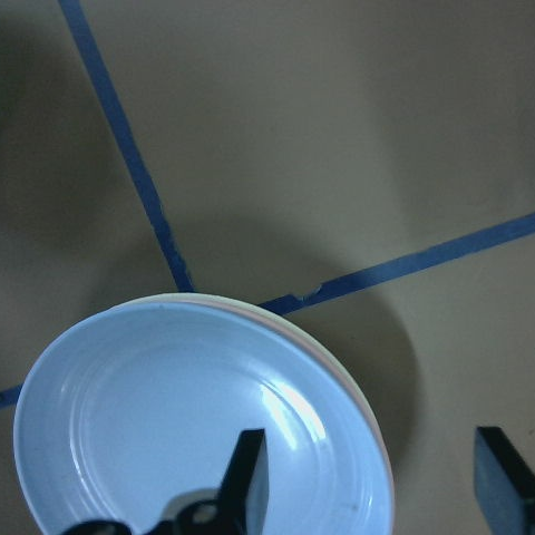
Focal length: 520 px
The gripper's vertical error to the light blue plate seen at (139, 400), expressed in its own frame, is 3 centimetres down.
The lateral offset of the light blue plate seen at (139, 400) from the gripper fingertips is 12 centimetres to the left.
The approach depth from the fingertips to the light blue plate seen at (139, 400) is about 13 centimetres.
